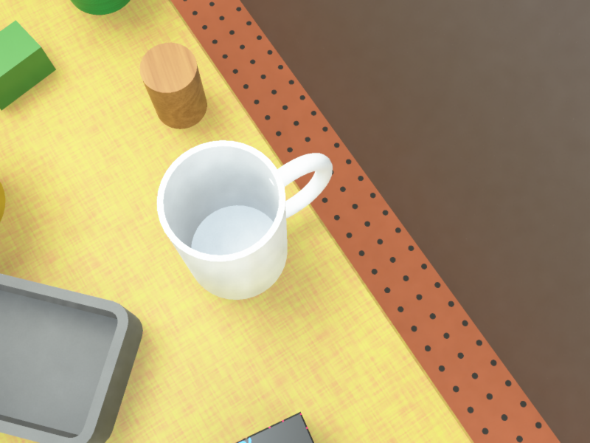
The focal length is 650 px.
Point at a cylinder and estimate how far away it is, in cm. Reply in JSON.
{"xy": [174, 85], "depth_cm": 40.1}
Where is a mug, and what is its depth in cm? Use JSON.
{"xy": [234, 213], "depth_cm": 42.3}
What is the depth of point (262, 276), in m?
0.375
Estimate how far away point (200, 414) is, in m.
0.388
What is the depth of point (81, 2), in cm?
45.9
